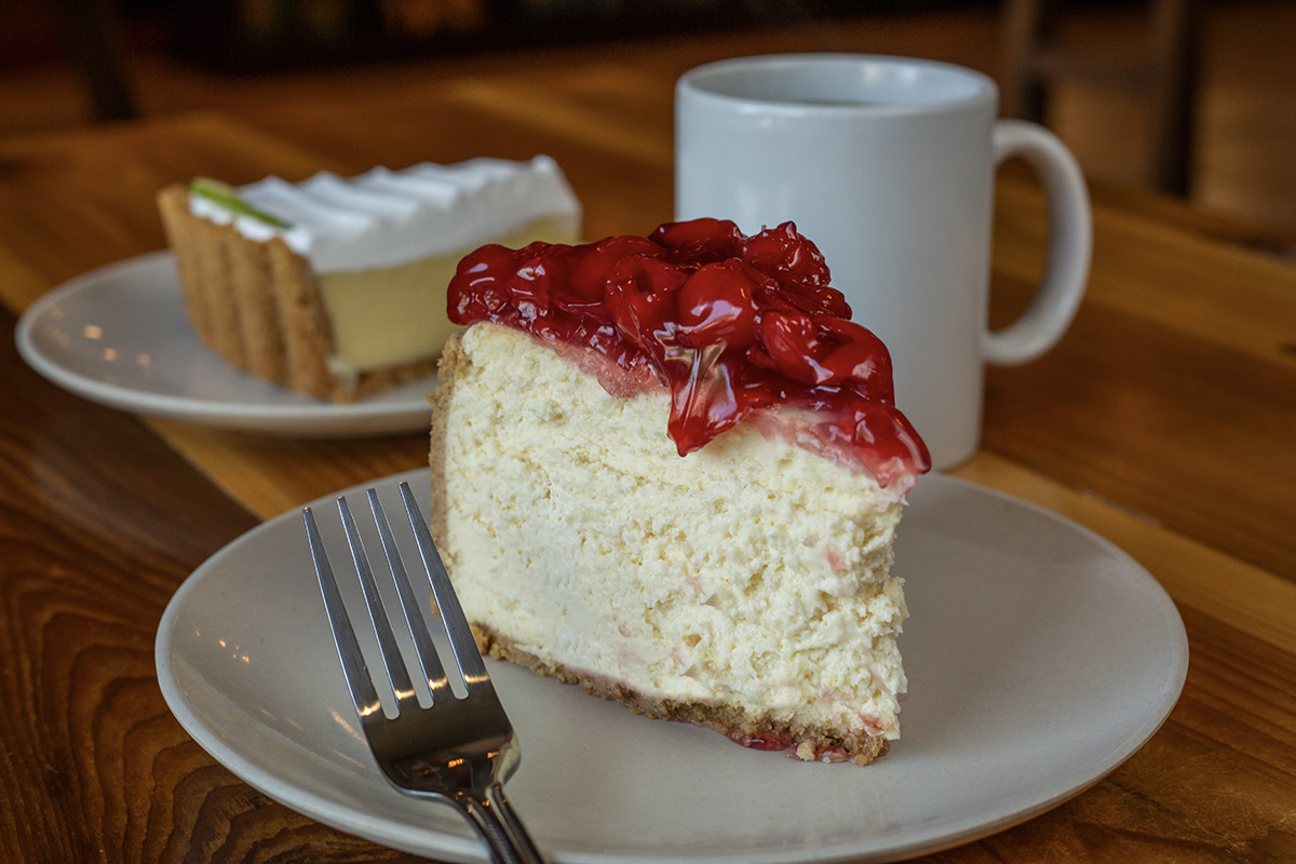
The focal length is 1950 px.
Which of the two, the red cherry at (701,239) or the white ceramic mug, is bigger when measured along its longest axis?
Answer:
The white ceramic mug.
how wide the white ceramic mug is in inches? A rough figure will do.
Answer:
3 inches.
